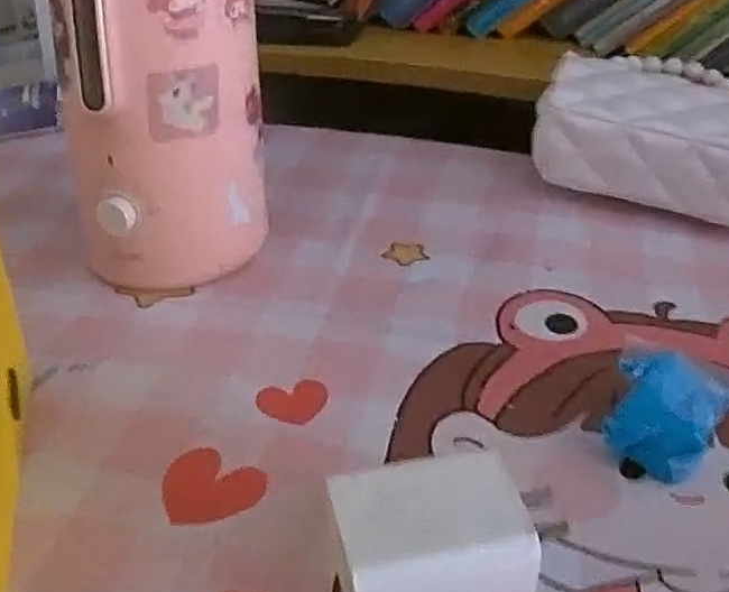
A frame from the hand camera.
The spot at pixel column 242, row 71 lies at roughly 0.322 metres from the camera.
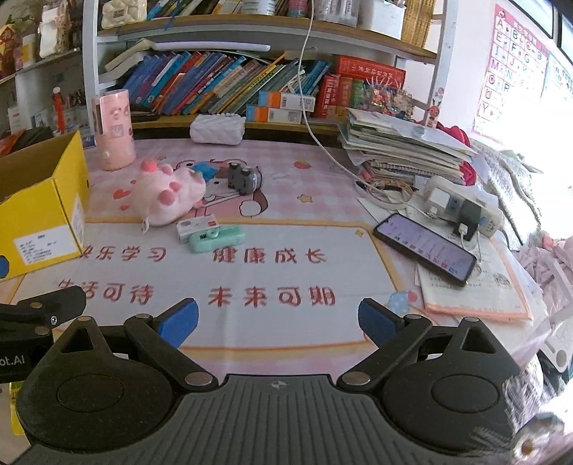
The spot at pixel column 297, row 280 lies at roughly 0.298 metres from the camera.
